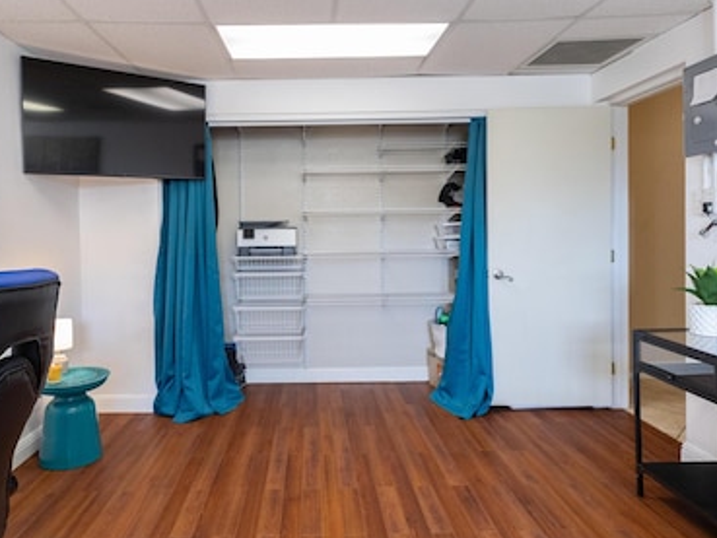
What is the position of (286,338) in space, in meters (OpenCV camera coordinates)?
(-0.60, 0.55, 3.85)

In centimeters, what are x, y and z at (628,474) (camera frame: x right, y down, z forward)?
(133, 102, 262)

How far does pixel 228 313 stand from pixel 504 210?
7.43ft

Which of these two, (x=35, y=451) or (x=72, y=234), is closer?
(x=35, y=451)

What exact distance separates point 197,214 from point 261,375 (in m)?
1.45

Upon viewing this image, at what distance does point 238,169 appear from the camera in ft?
12.6

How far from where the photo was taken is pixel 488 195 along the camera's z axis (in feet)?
11.2

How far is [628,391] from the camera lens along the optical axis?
3564 mm

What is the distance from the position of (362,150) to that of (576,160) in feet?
5.10

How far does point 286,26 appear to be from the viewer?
251cm

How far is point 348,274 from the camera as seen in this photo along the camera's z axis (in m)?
4.02

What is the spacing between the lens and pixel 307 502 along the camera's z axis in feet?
7.37

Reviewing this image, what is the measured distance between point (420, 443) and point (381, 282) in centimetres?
146

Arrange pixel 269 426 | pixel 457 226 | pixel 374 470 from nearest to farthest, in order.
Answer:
pixel 374 470 < pixel 269 426 < pixel 457 226

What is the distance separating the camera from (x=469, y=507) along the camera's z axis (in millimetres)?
2271

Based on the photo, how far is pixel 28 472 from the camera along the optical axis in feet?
7.95

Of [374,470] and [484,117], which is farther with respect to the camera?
[484,117]

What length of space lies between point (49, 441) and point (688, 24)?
3.99m

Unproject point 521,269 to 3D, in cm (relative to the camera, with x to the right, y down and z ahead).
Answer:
(109, -1, 343)

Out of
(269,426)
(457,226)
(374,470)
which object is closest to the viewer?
(374,470)

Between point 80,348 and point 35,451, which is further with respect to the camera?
point 80,348

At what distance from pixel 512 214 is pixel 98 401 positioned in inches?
124

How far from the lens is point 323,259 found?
13.1 ft
